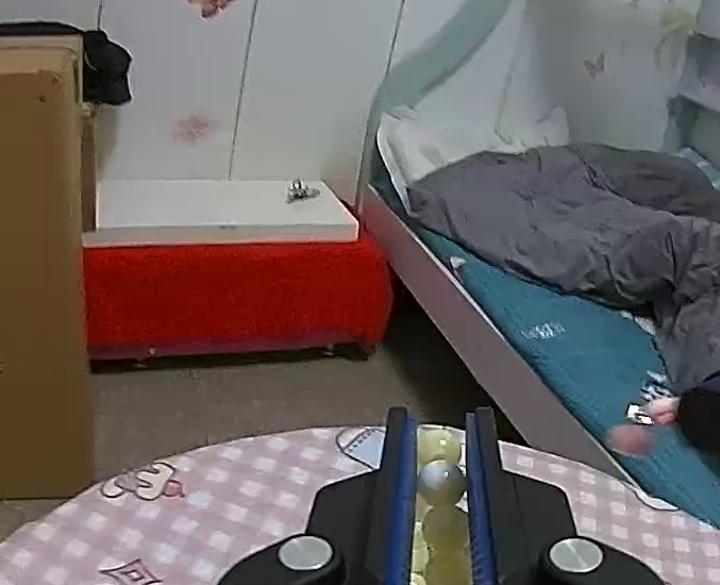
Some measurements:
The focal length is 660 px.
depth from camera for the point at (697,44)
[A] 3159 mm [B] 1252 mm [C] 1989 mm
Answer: [C] 1989 mm
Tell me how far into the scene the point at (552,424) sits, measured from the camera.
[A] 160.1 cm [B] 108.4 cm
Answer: [B] 108.4 cm
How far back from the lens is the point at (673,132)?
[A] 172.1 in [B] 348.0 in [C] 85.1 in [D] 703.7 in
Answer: [C] 85.1 in
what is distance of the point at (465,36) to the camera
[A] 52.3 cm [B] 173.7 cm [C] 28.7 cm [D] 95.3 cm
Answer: [B] 173.7 cm
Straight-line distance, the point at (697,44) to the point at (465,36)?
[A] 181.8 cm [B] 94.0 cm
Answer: [B] 94.0 cm
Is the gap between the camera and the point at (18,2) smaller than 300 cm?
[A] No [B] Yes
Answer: [B] Yes
